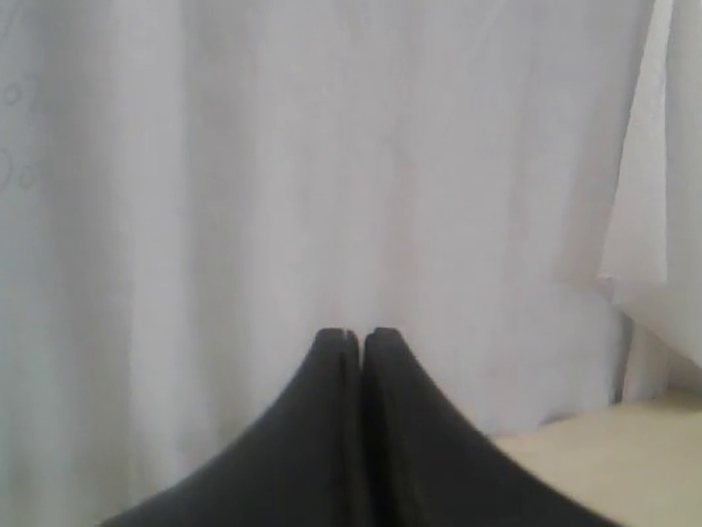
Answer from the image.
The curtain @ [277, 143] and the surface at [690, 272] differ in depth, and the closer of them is the curtain @ [277, 143].
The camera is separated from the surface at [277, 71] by 70 cm.
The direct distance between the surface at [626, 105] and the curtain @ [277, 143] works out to 55 cm.
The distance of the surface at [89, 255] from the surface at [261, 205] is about 19 cm.
